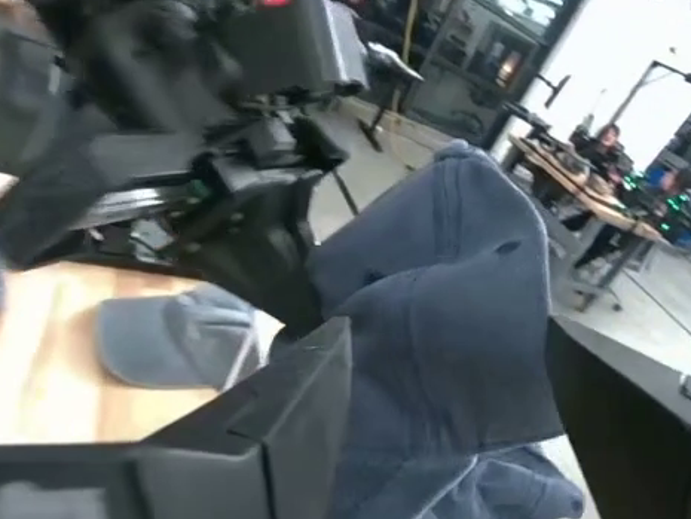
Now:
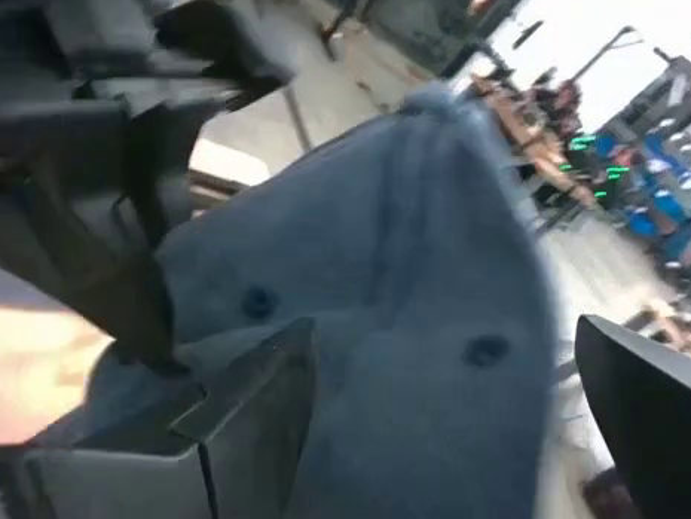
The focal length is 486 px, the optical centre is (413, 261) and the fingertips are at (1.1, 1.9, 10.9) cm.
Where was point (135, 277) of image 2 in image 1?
[298, 280]
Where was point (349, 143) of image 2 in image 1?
[407, 182]
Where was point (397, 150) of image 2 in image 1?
[439, 178]
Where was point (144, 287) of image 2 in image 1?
[302, 286]
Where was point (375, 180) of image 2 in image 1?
[428, 196]
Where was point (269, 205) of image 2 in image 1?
[368, 224]
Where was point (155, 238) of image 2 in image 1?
[303, 256]
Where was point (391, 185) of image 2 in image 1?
[438, 196]
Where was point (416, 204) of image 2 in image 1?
[456, 204]
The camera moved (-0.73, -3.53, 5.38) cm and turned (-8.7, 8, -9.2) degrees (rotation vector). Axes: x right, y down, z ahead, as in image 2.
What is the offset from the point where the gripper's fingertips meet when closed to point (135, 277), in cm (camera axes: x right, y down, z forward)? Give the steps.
Same point in image 1: (298, 280)
Lens distortion: small
Without the rotation = (298, 280) rotated by (8.7, -8, 9.2) degrees = (227, 180)
Shift in y = 180 - 277 = -97 px
Pixels from centre = 180 - 261 = -81 px
Depth = (focal length * move down - pixels from centre * move ahead) / shift = (486 * (-3.53) - (-81) * 5.38) / (-97) = (-1715.58 - (-435.78)) / (-97) = -1279.8 / (-97) = 13.2 cm
Right of the camera = (x - centre x) * depth / focal length = (135 - 413) * 13.2 / 486 = -7.6 cm
Down from the camera = (y - centre y) * depth / focal length = (277 - 261) * 13.2 / 486 = 0.4 cm
Offset = (right, down, depth) - fingertips = (-7.6, 0.4, 13.2) - (1.1, 1.9, 10.9) = (-8.7, -1.5, 2.3) cm
Would the fingertips close on that exact spot? no
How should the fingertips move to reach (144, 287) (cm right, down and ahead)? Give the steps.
Same point in image 1: (302, 286)
Lens distortion: small
Without the rotation = (302, 286) rotated by (8.7, -8, 9.2) degrees = (230, 187)
Shift in y = 187 - 287 = -100 px
Pixels from centre = 187 - 261 = -74 px
Depth = (focal length * move down - pixels from centre * move ahead) / shift = (486 * (-3.53) - (-74) * 5.38) / (-100) = (-1715.58 - (-398.12)) / (-100) = -1317.46 / (-100) = 13.2 cm
Right of the camera = (x - centre x) * depth / focal length = (144 - 413) * 13.2 / 486 = -7.3 cm
Down from the camera = (y - centre y) * depth / focal length = (287 - 261) * 13.2 / 486 = 0.7 cm
Offset = (right, down, depth) - fingertips = (-7.3, 0.7, 13.2) - (1.1, 1.9, 10.9) = (-8.4, -1.2, 2.3) cm
Would the fingertips close on that exact spot? no
